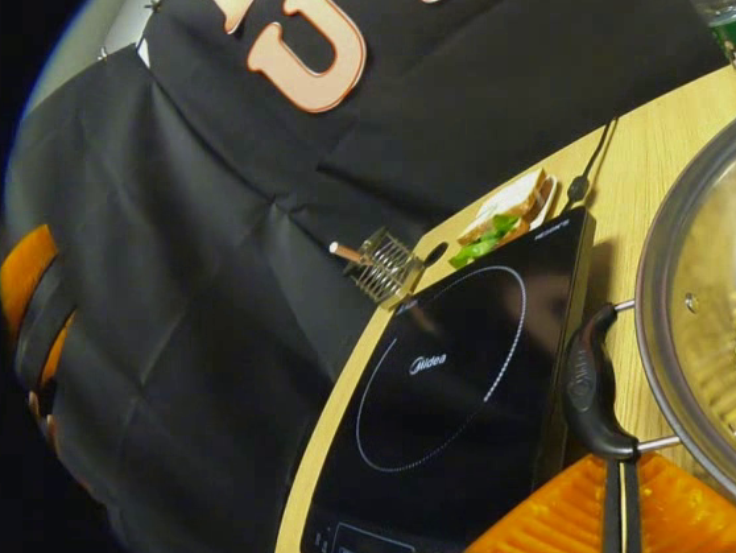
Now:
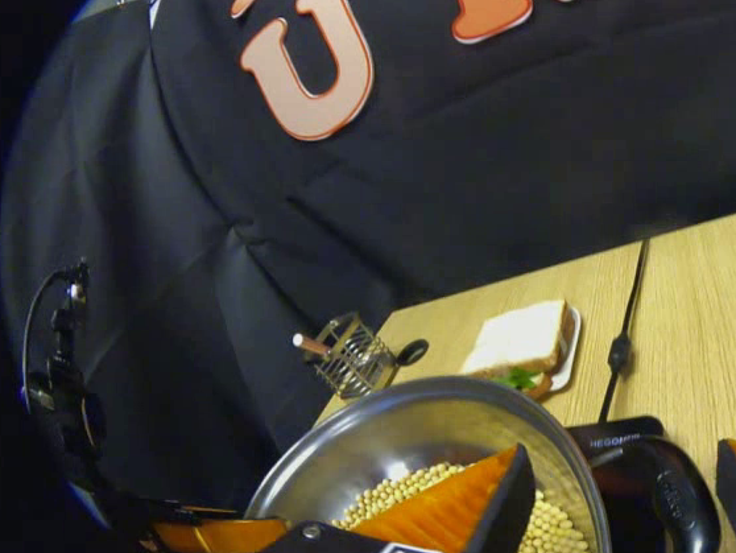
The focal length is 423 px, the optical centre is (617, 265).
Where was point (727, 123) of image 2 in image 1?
[664, 16]
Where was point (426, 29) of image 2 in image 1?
[397, 0]
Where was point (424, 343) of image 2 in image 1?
[444, 245]
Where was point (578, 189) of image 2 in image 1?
[553, 95]
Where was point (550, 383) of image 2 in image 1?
[530, 230]
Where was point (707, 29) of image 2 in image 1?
out of view
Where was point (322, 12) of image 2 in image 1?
[308, 8]
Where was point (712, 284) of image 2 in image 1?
[662, 137]
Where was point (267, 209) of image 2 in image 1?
[301, 175]
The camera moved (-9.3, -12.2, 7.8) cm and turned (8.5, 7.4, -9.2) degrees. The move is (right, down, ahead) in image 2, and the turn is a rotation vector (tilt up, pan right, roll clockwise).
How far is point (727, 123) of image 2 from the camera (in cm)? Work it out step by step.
Same point in image 1: (664, 16)
Lens distortion: too large to triangulate
Depth by eye: about 55.4 cm
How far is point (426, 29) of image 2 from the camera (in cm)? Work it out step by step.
Same point in image 1: (397, 0)
Lens distortion: too large to triangulate
Depth by eye: about 45.1 cm
